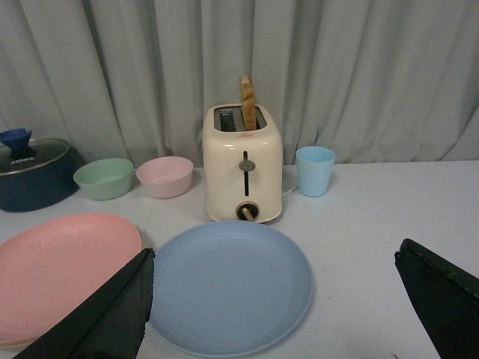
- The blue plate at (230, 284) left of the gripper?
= Yes.
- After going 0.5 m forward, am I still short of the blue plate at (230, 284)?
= No.
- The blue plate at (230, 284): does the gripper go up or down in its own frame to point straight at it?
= Down.
